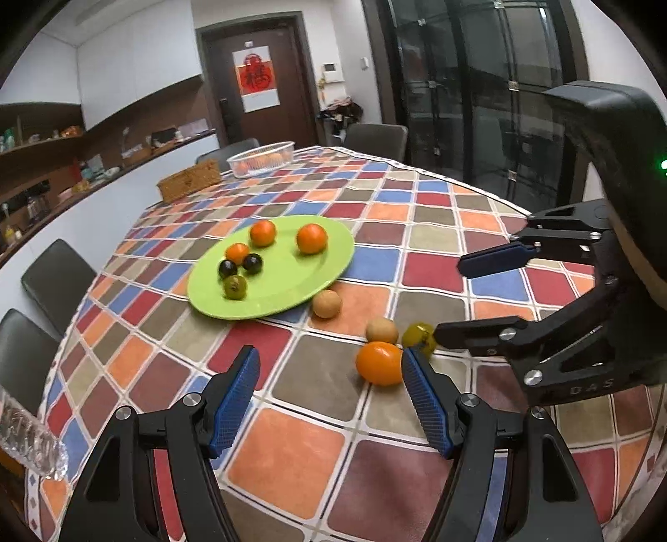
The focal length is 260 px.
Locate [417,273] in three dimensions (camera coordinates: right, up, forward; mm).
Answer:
(97, 11, 273)

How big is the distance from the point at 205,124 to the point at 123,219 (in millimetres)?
1010

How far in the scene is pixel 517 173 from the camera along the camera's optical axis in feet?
3.26

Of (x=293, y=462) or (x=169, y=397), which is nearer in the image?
(x=293, y=462)

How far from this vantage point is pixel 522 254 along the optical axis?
13.0 cm

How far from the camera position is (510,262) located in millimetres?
138

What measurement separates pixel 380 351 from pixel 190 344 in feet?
0.65

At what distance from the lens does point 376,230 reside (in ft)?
1.19

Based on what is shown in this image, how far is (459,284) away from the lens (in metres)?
0.25

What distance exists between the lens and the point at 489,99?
2.966 ft

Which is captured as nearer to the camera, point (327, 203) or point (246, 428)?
point (246, 428)

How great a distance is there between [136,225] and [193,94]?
1.61 m

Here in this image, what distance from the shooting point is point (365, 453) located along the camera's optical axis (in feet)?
0.46

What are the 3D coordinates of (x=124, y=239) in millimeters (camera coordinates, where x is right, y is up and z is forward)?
(-660, 140, 619)

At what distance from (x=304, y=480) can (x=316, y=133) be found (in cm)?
261.7

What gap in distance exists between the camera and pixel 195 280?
11.89 inches

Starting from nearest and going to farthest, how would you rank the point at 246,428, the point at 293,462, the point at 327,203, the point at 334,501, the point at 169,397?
the point at 334,501 < the point at 293,462 < the point at 246,428 < the point at 169,397 < the point at 327,203

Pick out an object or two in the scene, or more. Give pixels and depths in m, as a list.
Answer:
- plate [270, 271]: 0.313 m
